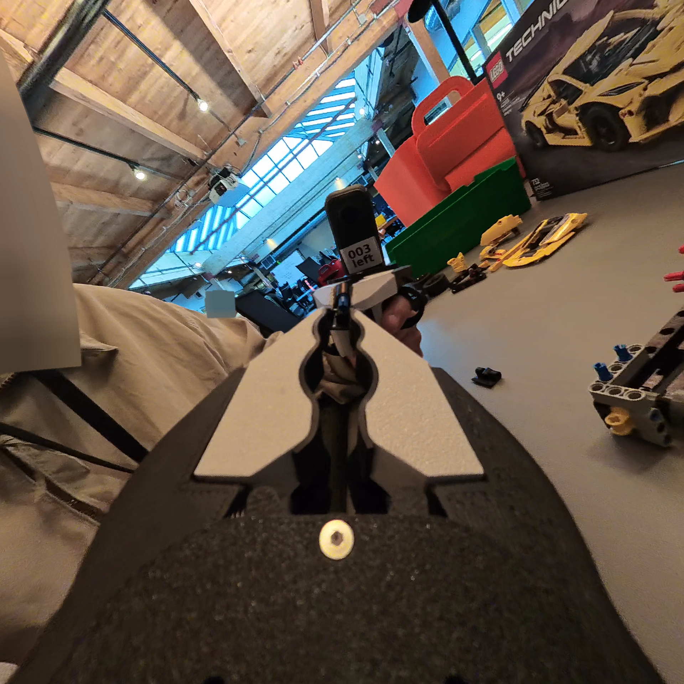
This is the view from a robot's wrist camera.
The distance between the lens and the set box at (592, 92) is 377 mm.
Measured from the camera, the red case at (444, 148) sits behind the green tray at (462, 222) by 138 mm.
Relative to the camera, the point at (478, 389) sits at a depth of 257 mm.
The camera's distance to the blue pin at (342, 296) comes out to 166 mm.
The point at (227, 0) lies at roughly 2855 mm from the camera.
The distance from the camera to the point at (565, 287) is 296 mm.
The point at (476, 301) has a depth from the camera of 400 mm.
